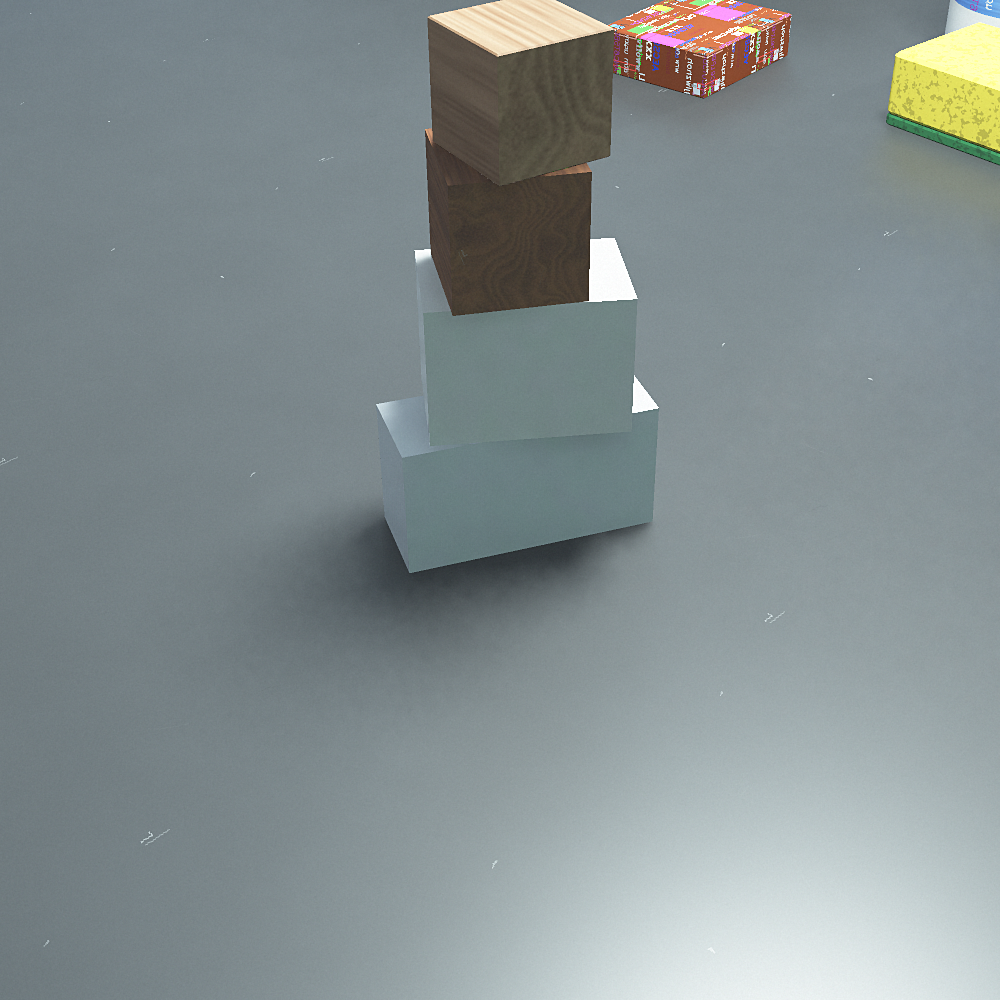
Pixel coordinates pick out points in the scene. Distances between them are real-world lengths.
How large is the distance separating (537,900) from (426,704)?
0.08 meters

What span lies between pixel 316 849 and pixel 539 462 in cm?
15.5

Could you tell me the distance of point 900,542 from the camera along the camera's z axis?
1.732 ft

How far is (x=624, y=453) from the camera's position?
518 mm

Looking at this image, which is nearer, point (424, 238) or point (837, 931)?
point (837, 931)

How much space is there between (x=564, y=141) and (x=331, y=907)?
0.23 meters

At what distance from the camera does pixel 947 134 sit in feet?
2.63

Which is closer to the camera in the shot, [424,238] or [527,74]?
[527,74]

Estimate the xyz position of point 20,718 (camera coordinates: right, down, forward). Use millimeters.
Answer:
(-147, 67, 464)

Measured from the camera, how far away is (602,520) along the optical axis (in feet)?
1.75

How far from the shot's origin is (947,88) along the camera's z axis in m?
0.79

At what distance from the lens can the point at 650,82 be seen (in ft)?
2.89

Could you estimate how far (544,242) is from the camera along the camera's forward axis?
455mm

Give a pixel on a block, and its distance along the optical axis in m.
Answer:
[529, 360], 0.480 m

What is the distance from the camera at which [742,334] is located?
0.65 meters

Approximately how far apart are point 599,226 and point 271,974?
442 millimetres

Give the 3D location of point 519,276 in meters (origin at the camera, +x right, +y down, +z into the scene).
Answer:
(0.006, -0.068, 0.460)

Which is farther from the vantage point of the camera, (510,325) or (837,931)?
(510,325)
